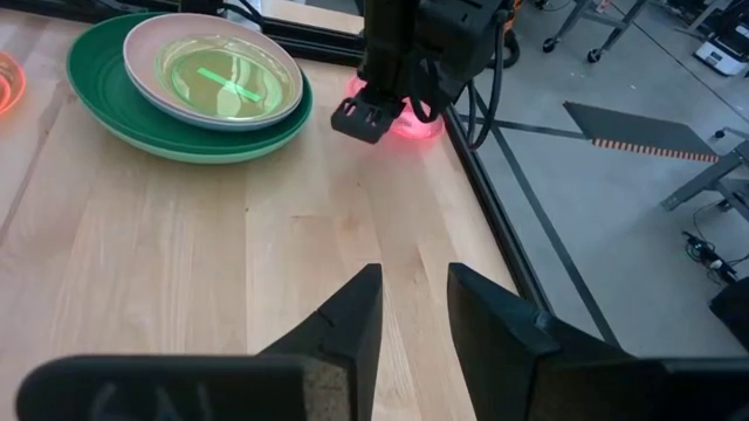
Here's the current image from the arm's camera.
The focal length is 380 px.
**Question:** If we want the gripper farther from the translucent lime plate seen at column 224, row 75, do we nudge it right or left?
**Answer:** Right.

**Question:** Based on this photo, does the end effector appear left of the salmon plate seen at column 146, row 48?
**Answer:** No.

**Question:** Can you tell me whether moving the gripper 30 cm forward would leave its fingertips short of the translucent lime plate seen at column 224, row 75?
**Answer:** Yes.

